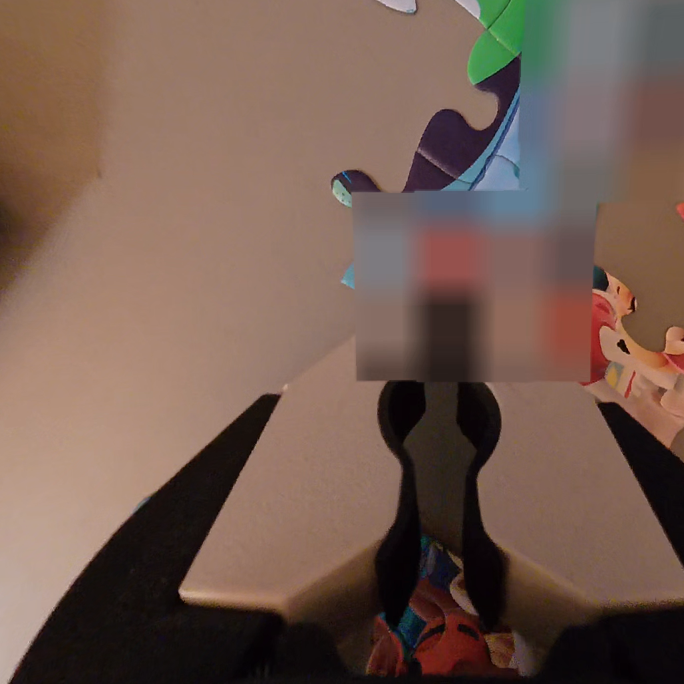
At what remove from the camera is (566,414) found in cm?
8.6

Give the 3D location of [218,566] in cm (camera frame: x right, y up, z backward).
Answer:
(-1.5, -2.9, -7.2)

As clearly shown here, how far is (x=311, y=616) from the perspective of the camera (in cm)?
6.5

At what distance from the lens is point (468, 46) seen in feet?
0.51

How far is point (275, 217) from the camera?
150 millimetres

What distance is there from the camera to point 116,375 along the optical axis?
0.15 meters

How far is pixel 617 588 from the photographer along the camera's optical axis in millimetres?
59

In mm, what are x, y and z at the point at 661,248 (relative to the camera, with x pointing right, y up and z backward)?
(104, 30, -157)

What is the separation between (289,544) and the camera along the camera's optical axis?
0.240ft

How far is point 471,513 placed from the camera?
0.249 feet

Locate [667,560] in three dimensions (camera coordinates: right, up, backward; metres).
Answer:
(0.042, -0.028, -0.061)

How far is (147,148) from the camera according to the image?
14.9 cm
